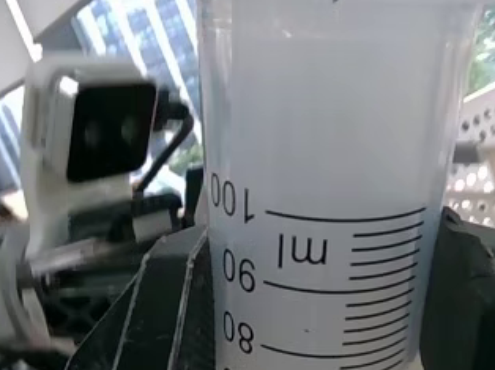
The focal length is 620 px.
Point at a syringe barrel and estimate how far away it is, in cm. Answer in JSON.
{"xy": [331, 88], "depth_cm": 7.5}
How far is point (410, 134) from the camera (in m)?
0.078
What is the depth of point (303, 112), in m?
0.077
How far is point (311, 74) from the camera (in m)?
0.075
